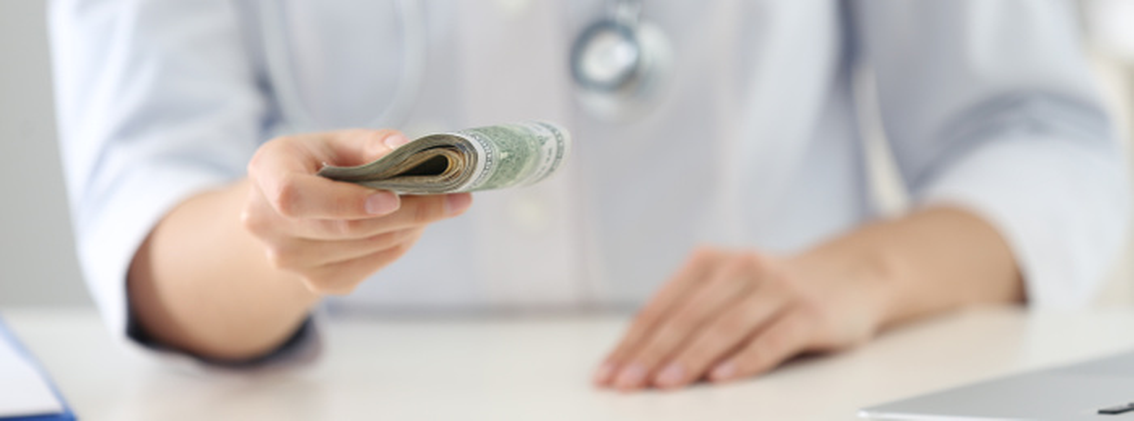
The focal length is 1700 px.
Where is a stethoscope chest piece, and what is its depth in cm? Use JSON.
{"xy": [619, 67], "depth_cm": 88.2}
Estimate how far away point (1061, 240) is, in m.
0.860
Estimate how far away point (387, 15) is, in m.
0.926
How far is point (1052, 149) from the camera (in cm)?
89.7
